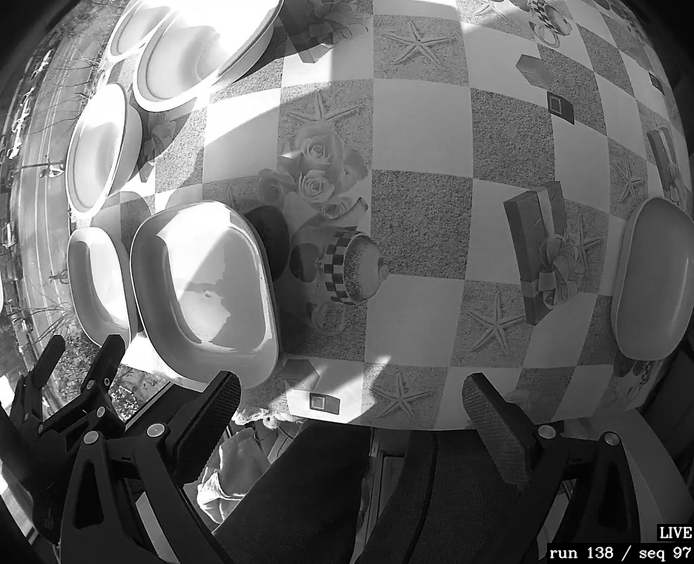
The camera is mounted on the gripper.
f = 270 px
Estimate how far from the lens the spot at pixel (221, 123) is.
7 inches
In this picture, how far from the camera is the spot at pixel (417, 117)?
6 inches
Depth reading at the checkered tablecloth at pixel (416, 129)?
6 inches
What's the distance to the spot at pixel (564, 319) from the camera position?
7 inches
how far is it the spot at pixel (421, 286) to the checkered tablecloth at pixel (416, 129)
5 inches
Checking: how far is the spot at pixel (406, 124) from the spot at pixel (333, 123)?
2 inches
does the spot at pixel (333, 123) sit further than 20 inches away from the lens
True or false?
false
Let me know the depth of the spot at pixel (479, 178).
6 inches
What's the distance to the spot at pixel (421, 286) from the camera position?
8 inches
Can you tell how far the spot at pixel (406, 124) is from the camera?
6 inches
